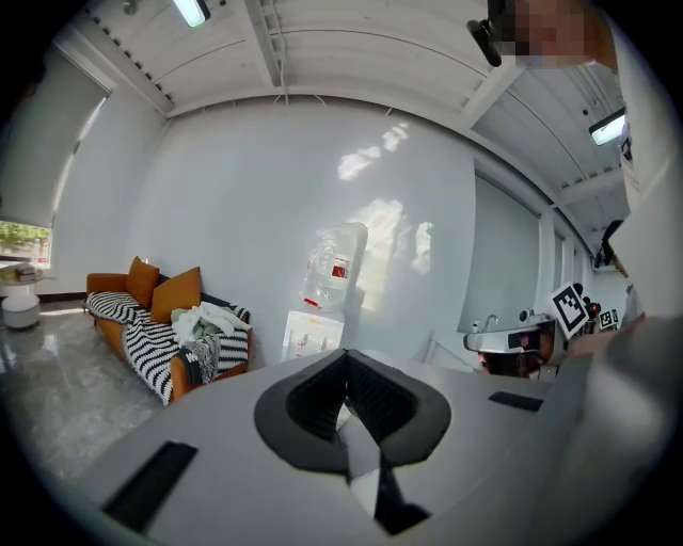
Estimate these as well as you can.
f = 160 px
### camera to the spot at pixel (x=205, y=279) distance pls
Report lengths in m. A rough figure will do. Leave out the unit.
1.09

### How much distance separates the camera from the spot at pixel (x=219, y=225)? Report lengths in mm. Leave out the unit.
1101

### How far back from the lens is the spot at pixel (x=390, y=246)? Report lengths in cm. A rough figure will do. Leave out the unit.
113

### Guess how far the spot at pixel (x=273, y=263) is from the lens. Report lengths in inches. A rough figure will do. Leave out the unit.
44

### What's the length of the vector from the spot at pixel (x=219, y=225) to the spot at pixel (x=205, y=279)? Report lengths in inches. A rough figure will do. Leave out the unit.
18

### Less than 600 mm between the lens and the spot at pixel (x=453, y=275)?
No

